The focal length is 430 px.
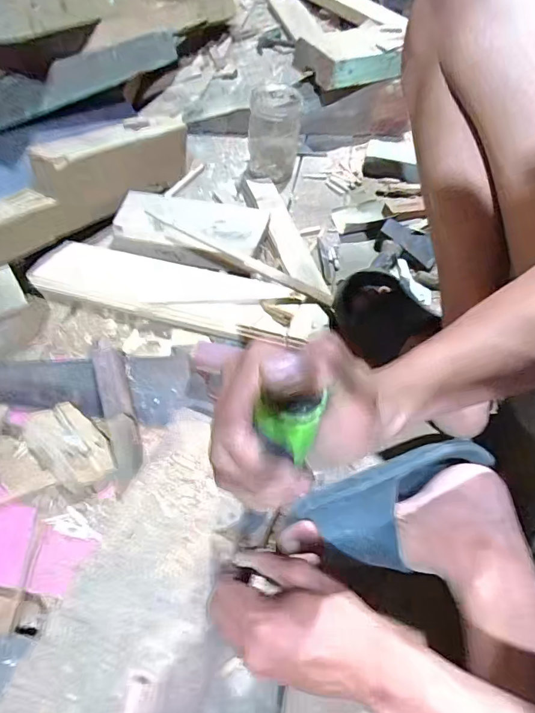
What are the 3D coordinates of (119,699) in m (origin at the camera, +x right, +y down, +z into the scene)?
(-0.115, 0.267, 0.331)

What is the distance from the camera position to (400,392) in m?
0.236

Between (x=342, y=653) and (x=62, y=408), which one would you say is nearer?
(x=342, y=653)

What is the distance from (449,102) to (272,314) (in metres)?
0.322

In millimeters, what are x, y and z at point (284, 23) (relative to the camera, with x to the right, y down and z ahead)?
(59, -1140, 1460)

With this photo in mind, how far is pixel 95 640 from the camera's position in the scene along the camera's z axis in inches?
13.90

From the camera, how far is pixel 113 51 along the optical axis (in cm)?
76.2

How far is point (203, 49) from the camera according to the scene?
49.63 inches

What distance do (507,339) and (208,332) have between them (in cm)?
42.2

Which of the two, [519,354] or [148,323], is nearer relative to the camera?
[519,354]

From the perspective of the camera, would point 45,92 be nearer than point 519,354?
No

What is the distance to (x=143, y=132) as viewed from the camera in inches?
29.55

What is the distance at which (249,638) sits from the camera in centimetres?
26.1

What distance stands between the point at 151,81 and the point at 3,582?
1151 mm

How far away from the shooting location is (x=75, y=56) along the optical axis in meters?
0.726

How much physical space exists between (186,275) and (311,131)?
562mm

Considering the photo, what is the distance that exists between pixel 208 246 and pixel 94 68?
0.398 meters

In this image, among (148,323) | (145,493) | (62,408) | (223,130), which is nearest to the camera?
(145,493)

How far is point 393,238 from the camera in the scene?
0.765 m

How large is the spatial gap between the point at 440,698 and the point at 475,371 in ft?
0.615

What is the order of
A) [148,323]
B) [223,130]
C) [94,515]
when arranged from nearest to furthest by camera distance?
[94,515] → [148,323] → [223,130]

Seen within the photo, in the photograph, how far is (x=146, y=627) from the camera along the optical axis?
0.361m

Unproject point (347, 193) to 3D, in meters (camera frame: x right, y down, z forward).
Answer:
(0.169, -0.346, 0.906)
